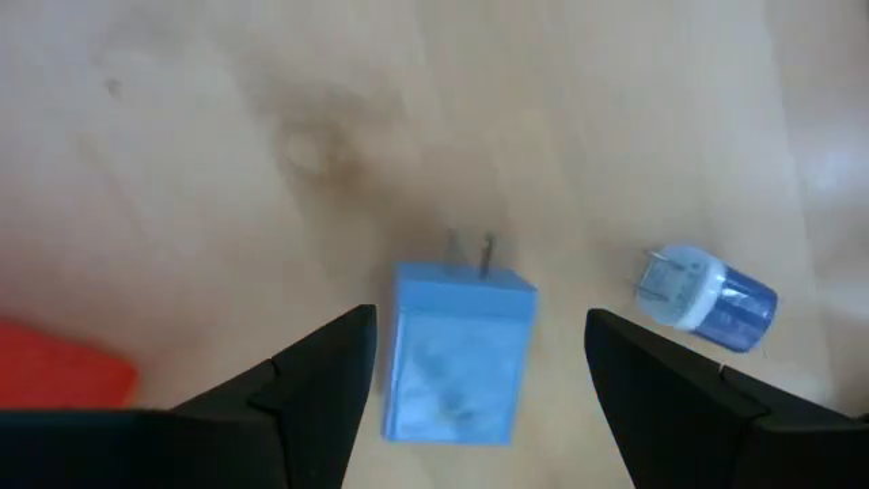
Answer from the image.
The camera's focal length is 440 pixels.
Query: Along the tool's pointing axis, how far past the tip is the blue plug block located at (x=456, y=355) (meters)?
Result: It's 0.019 meters.
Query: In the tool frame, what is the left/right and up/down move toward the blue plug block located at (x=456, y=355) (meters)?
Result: It's 0.005 meters to the left and 0.021 meters down.
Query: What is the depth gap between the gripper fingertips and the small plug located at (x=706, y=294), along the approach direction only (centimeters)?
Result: 4.0 centimeters from the fingertips.
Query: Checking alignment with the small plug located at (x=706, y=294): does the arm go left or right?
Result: Hmm, right.
